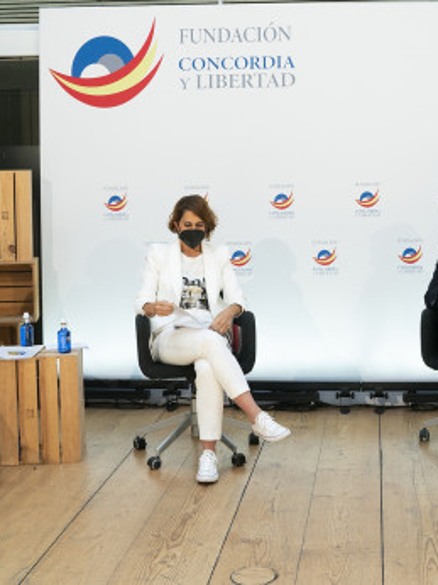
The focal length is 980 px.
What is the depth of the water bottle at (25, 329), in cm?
489.8
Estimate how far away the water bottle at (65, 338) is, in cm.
466.8
